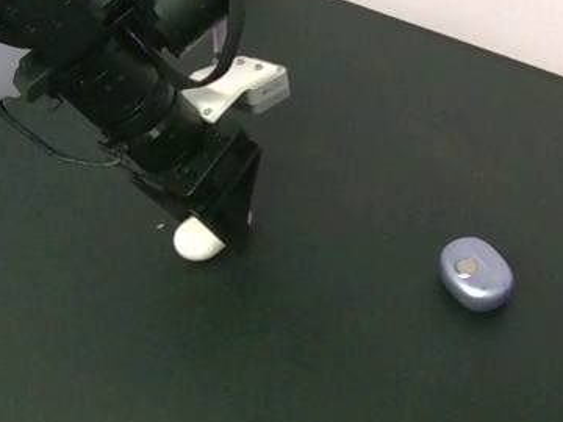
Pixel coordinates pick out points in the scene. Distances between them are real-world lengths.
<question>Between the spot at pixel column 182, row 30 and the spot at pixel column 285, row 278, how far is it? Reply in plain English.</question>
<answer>distance from the spot at pixel column 285, row 278 to the spot at pixel column 182, row 30 is roughly 21.0 cm</answer>
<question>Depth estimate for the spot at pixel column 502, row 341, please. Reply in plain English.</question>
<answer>The spot at pixel column 502, row 341 lies at roughly 46.8 cm from the camera.</answer>
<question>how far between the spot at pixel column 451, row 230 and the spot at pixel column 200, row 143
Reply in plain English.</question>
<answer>The spot at pixel column 200, row 143 lies at a distance from the spot at pixel column 451, row 230 of about 21.5 cm.</answer>
